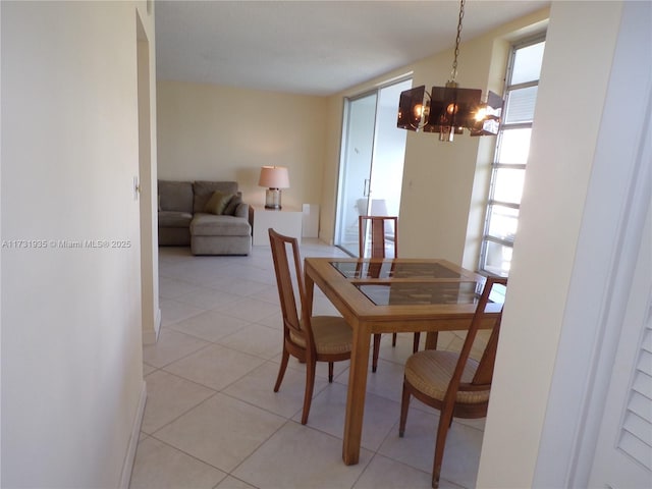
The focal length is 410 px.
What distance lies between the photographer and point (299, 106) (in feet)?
22.4

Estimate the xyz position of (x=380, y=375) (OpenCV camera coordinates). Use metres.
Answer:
(0.36, 0.86, 2.66)

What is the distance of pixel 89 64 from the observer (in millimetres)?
1058

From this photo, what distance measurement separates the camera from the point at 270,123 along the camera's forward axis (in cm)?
677

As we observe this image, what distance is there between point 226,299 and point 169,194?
2881mm

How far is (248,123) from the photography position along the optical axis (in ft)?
21.9

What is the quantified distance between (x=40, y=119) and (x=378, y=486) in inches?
69.2

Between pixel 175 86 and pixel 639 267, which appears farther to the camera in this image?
pixel 175 86

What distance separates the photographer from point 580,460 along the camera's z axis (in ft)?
2.72

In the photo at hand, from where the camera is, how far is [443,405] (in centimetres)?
174

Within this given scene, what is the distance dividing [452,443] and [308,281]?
1.25 metres

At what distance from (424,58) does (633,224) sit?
150 inches

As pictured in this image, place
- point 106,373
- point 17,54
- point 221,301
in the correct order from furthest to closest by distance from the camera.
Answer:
point 221,301 > point 106,373 > point 17,54

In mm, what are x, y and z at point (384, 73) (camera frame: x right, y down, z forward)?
(703, -2049, 4895)

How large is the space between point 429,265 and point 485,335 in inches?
41.2

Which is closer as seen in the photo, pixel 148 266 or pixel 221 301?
pixel 148 266

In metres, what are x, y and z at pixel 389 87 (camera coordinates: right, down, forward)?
(0.81, -1.99, 5.16)

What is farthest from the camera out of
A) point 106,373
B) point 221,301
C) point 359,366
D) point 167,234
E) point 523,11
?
point 167,234

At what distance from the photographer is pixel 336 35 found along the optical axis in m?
3.46

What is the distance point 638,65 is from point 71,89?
44.8 inches

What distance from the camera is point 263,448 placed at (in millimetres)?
1909

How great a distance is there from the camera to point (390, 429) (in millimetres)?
2115

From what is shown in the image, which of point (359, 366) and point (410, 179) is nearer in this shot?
point (359, 366)
